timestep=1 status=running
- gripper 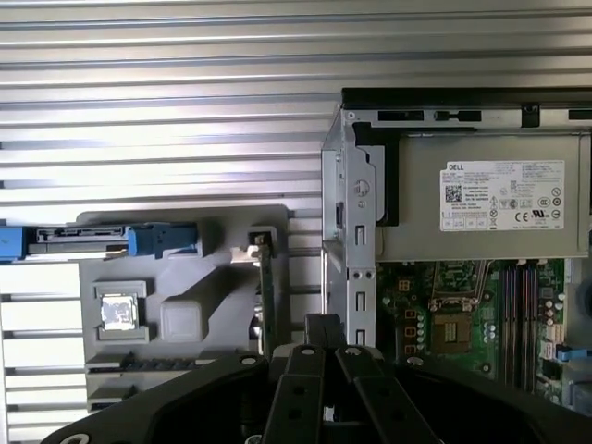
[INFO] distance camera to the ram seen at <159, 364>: 15 inches
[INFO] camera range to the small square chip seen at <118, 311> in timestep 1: 14 inches
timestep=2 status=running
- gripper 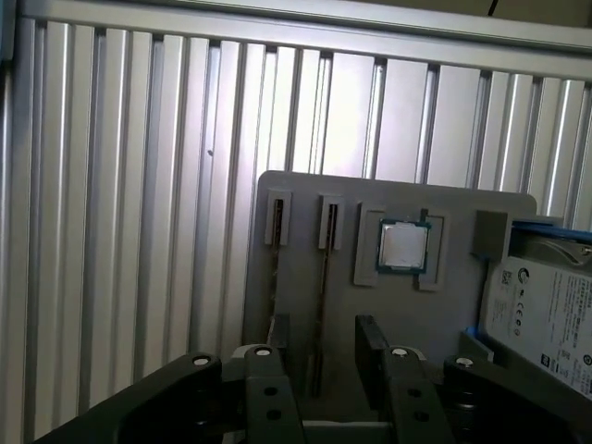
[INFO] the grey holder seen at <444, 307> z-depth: 11 inches
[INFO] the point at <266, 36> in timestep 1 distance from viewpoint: 14 inches
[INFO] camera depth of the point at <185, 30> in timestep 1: 14 inches
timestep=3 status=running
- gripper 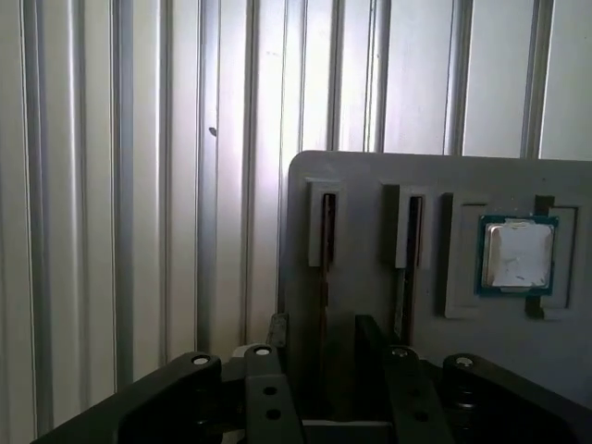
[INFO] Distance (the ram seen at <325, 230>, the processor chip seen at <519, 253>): 4 inches
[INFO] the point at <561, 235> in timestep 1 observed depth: 9 inches
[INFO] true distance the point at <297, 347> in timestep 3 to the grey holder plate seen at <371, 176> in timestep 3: 3 inches
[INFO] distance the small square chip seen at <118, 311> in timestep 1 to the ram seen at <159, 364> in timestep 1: 3 inches
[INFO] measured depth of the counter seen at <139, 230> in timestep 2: 11 inches
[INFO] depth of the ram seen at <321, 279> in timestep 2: 10 inches
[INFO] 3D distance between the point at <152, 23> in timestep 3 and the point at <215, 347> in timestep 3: 6 inches
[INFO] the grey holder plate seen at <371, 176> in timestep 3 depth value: 7 inches
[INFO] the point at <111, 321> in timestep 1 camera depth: 14 inches
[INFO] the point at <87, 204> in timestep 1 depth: 15 inches
